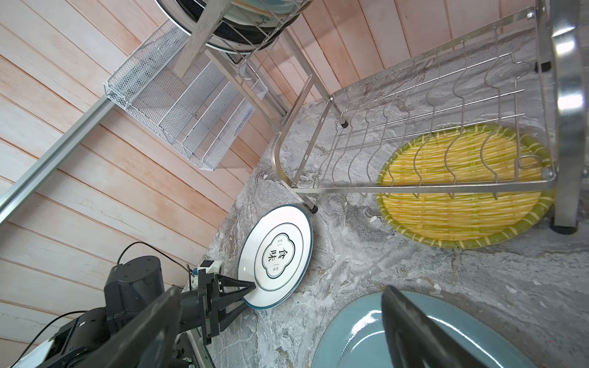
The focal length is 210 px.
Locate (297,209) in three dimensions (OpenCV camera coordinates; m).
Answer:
(0.035, 0.057, 0.433)

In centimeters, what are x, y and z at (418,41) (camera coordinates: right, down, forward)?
(31.0, -28.9, 45.8)

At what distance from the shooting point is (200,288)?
0.343 m

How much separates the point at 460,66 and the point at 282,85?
0.536m

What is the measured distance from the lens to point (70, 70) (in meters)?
0.513

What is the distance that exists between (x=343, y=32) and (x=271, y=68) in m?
0.296

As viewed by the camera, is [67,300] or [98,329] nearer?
[98,329]

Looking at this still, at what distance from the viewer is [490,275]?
0.697ft

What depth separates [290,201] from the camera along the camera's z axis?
50.0cm

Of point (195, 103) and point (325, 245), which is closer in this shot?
point (325, 245)

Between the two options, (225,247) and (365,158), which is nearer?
(365,158)

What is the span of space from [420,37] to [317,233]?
458 millimetres

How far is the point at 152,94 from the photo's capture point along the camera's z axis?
587 millimetres

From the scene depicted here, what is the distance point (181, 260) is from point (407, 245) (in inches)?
26.38

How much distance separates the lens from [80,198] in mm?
538

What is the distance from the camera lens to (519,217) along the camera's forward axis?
0.676 ft

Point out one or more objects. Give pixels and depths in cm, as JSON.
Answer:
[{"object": "yellow woven-pattern plate", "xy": [461, 204], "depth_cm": 25.3}, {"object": "grey-blue plate", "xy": [350, 344], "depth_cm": 24.8}]

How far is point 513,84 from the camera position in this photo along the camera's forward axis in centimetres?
30.1
